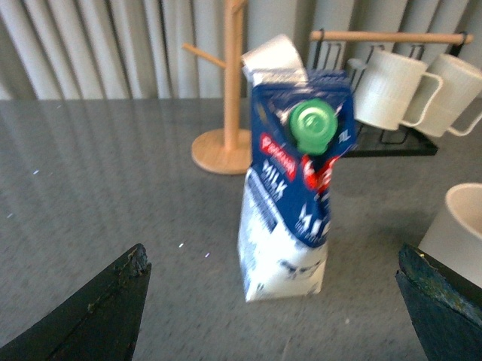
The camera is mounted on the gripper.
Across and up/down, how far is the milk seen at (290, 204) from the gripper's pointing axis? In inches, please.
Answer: right by 1.0 inches, then down by 1.9 inches
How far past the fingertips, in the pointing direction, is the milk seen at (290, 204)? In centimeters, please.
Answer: around 9.9 centimeters
